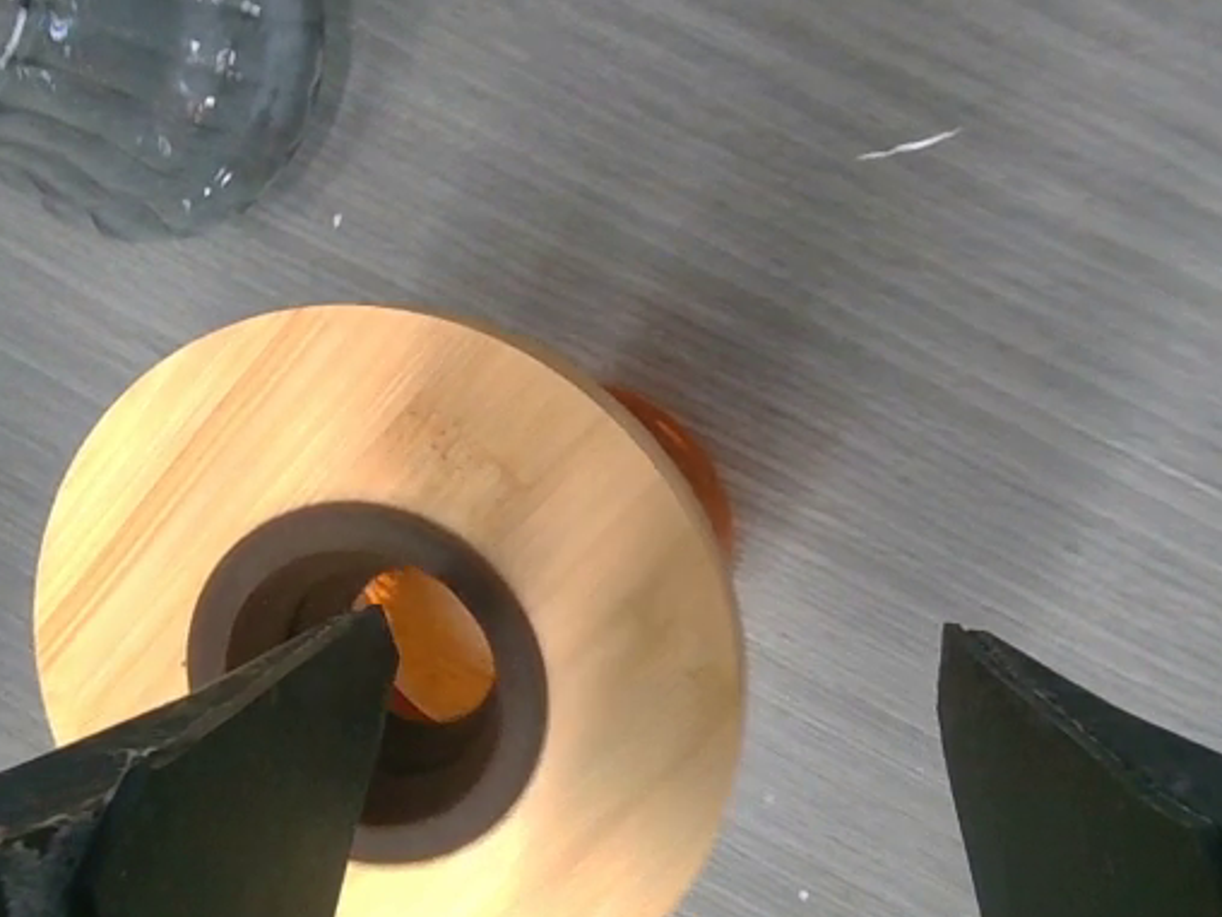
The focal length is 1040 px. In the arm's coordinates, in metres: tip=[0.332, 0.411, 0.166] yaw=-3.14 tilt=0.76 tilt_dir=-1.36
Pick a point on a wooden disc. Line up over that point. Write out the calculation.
Wooden disc: pixel (337, 407)
Going straight down, the gripper lands at: (666, 638)
Gap right in the picture ≈ -0.050 m
Gap up in the picture ≈ 0.034 m
Picture right, in the arm's axes = (cos(yaw), sin(yaw)) = (cos(-3.14), sin(-3.14)) = (-1.000, -0.002)
Picture up, in the arm's axes = (-sin(yaw), cos(yaw)) = (0.002, -1.000)
Move = gap right * picture right + gap up * picture up = -0.050 * (-1.000, -0.002) + 0.034 * (0.002, -1.000) = (0.050, -0.034) m
Target = tip + move = (0.332, 0.411) + (0.050, -0.034) = (0.382, 0.377) m
Length of the move = sqrt(0.050^2 + (-0.034)^2) = 0.060 m
Lined up to begin with (within 0.02 m)? 0.060 >= 0.02, so no
